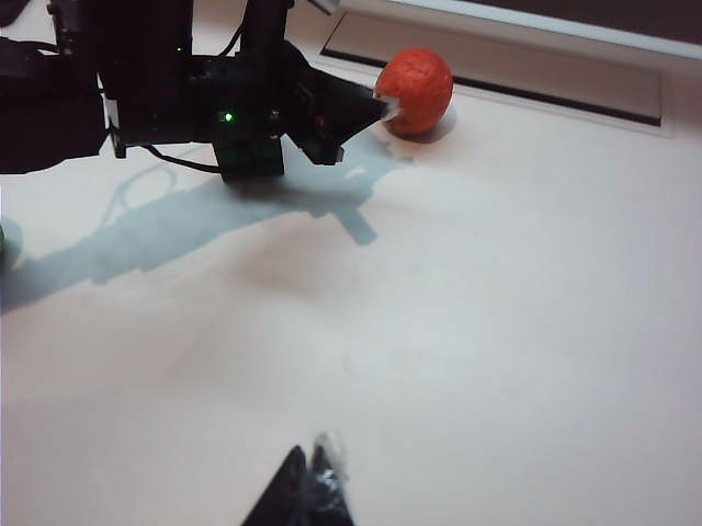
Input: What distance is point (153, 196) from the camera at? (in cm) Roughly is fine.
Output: ~44 centimetres
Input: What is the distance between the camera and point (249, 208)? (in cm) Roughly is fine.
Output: ~44 centimetres
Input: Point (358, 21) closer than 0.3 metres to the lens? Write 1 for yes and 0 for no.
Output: 0
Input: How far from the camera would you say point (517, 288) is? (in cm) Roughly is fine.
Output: ~39 centimetres
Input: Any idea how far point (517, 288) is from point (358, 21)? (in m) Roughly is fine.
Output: ~0.39 metres
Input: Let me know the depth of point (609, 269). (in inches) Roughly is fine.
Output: ~16 inches
